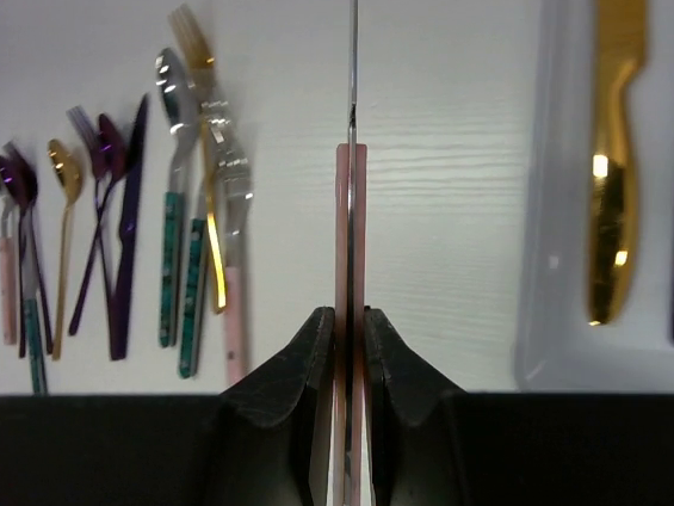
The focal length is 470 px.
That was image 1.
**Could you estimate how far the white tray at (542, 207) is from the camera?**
0.207m

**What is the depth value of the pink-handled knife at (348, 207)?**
0.132m

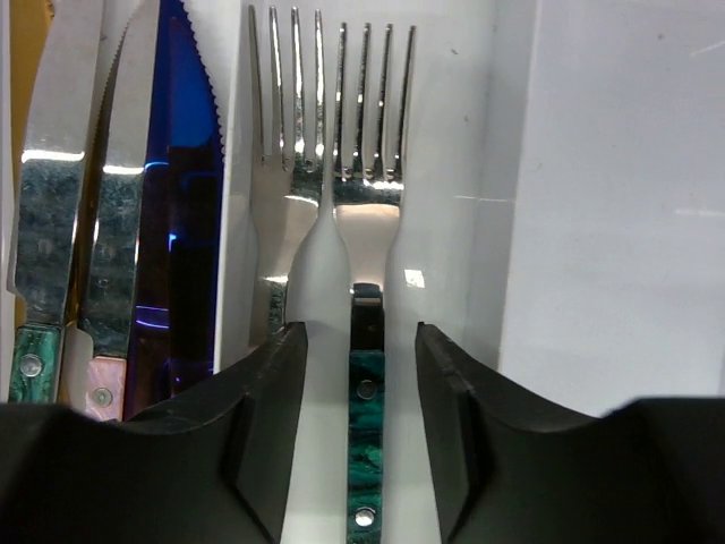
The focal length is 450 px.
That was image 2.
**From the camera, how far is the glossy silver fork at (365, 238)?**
0.148m

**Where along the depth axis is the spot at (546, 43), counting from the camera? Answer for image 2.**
0.148m

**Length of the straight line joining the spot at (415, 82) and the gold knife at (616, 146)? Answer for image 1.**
0.103m

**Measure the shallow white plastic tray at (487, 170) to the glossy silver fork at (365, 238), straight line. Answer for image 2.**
0.047m

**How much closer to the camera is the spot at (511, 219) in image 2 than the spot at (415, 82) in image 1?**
0.091m

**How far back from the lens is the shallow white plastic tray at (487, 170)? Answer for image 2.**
0.150m

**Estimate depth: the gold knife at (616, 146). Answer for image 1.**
0.181m

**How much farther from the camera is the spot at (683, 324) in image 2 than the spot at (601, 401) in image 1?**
0.128m

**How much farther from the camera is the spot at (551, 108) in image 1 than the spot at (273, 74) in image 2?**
0.064m

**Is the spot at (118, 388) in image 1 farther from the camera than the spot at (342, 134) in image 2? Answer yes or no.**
Yes

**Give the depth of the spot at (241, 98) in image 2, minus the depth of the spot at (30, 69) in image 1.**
-0.344m

